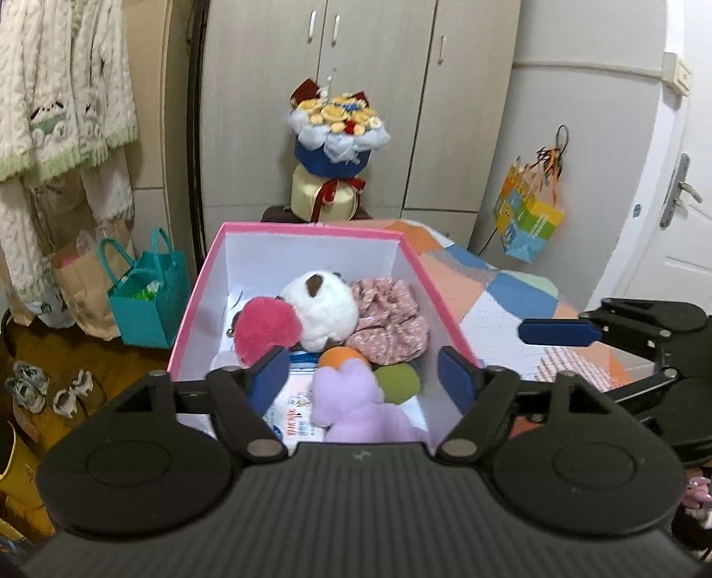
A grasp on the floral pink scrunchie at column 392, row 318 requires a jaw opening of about 2.5 in.
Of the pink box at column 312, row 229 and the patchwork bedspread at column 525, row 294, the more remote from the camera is the patchwork bedspread.
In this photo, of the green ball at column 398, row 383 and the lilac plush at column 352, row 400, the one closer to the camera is the lilac plush.
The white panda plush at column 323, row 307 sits 11.2 in from the camera.
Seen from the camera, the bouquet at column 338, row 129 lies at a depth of 28.7 in.
